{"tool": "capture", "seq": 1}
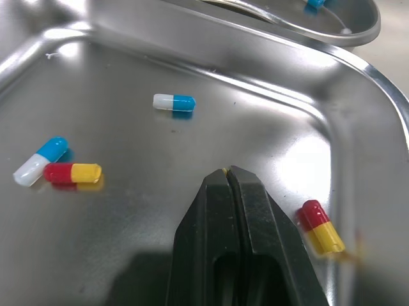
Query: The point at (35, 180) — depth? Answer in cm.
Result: 9.3 cm.
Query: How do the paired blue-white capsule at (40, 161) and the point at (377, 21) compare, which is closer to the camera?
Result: The paired blue-white capsule at (40, 161).
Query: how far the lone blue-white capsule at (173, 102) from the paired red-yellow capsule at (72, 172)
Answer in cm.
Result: 5.4 cm.
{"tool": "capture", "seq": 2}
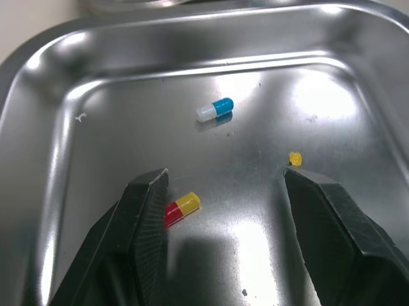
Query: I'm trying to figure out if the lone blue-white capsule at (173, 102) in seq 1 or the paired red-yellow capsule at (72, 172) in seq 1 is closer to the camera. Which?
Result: The paired red-yellow capsule.
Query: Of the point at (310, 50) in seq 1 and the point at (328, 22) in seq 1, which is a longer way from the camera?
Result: The point at (328, 22) in seq 1.
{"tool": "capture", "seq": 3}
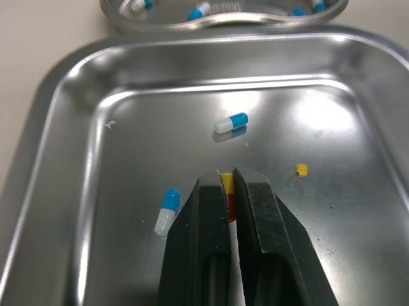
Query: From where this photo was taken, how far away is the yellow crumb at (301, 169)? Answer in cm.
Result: 12.8 cm.
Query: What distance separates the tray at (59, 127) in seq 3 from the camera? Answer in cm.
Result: 12.6 cm.
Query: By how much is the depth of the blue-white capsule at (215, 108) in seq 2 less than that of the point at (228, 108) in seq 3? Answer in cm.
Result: 3.0 cm.
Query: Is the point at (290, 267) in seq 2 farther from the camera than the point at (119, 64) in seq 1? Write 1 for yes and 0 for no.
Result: 0
